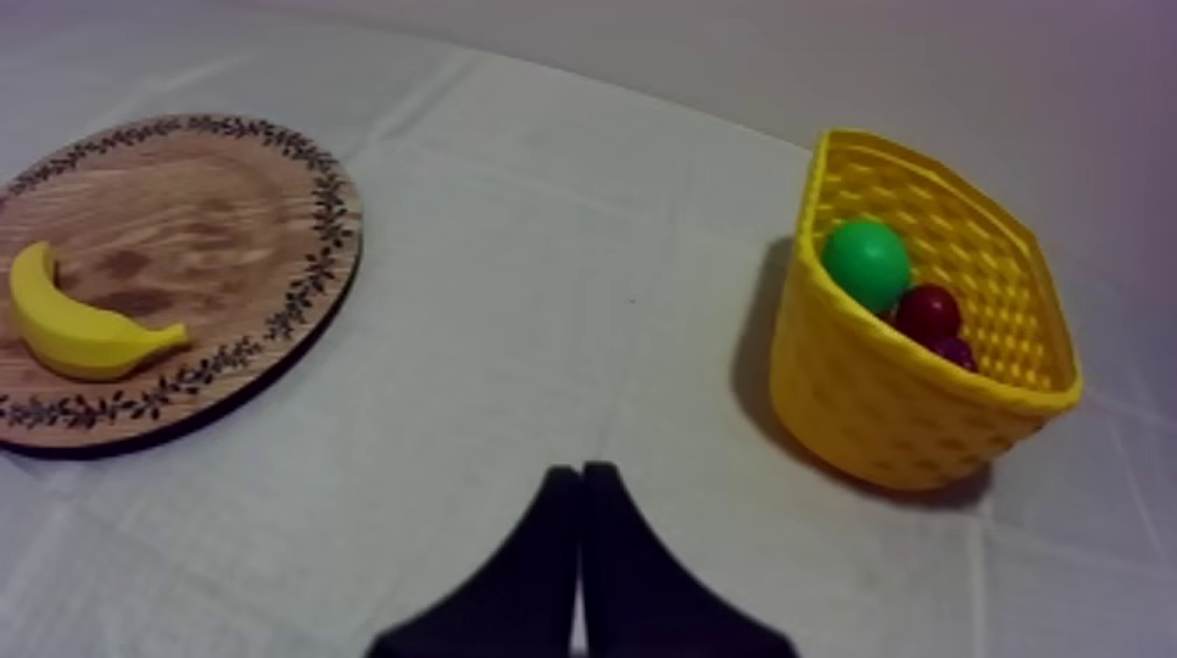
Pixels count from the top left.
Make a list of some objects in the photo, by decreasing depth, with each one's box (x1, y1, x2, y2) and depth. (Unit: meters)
green ball: [821, 219, 911, 313], 0.413 m
dark red ball: [893, 284, 962, 345], 0.407 m
round wooden board: [0, 116, 361, 453], 0.368 m
dark red ball: [928, 336, 977, 373], 0.368 m
yellow woven basket: [771, 130, 1082, 490], 0.297 m
yellow toy banana: [9, 242, 189, 382], 0.252 m

